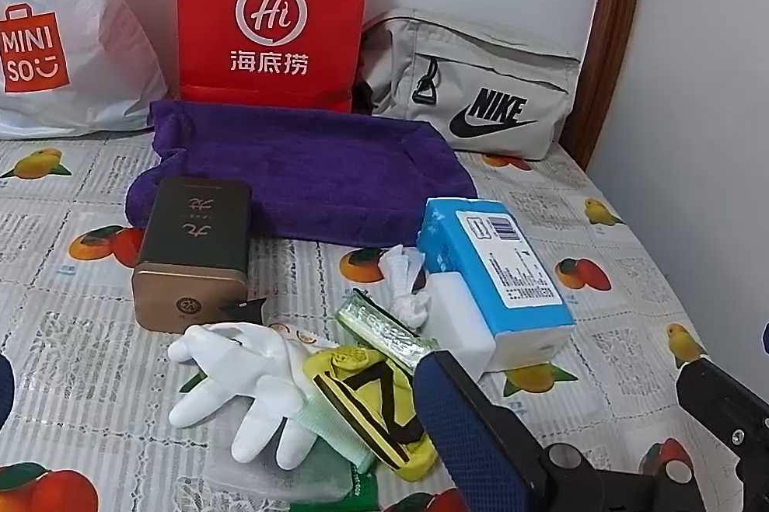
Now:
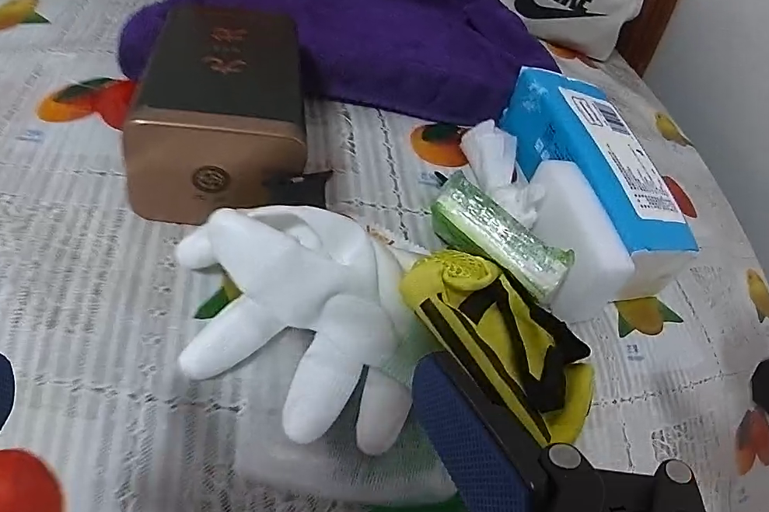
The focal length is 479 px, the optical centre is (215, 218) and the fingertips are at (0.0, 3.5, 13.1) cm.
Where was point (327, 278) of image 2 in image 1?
[257, 365]
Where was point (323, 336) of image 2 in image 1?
[257, 400]
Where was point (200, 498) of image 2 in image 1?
[181, 498]
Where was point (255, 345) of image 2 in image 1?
[214, 407]
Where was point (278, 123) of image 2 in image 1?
[229, 271]
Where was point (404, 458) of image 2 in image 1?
[311, 474]
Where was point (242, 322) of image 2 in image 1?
[206, 393]
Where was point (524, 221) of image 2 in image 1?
[413, 319]
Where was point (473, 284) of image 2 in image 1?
[355, 365]
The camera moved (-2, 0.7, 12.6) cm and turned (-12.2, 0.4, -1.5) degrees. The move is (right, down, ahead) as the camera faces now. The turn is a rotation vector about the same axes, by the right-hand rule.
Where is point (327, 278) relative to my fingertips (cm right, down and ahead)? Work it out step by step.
Match in image 1: (257, 365)
Lens distortion: small
Without the rotation = (257, 365) rotated by (12.2, -0.4, 1.5) degrees = (250, 260)
Disparity in x = 250 - 327 = -77 px
Pixels from centre = 250 - 215 = 35 px
Depth = (focal length · move right - pixels from centre · move ahead) / disparity = (479 · (-2) - 35 · 12.6) / (-77) = (-958 - 441) / (-77) = -1399 / (-77) = 18.2 cm
Right of the camera = (x - centre x) · depth / focal length = (327 - 215) · 18.2 / 479 = 4.3 cm
Down from the camera = (y - centre y) · depth / focal length = (278 - 218) · 18.2 / 479 = 2.3 cm
Offset = (right, down, depth) - fingertips = (4.3, 2.3, 18.2) - (0.0, 3.5, 13.1) = (4.3, -1.2, 5.1) cm
Is that point where the fingertips would close? no
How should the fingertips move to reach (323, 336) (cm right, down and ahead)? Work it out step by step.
Match in image 1: (257, 400)
Lens distortion: small
Without the rotation = (257, 400) rotated by (12.2, -0.4, 1.5) degrees = (248, 291)
Disparity in x = 248 - 323 = -75 px
Pixels from centre = 248 - 215 = 33 px
Depth = (focal length · move right - pixels from centre · move ahead) / disparity = (479 · (-2) - 33 · 12.6) / (-75) = (-958 - 415.8) / (-75) = -1373.8 / (-75) = 18.3 cm
Right of the camera ≈ 4.3 cm
Down from the camera ≈ 4.7 cm
Offset = (right, down, depth) - fingertips = (4.3, 4.7, 18.3) - (0.0, 3.5, 13.1) = (4.3, 1.2, 5.2) cm
Is that point where the fingertips would close? no
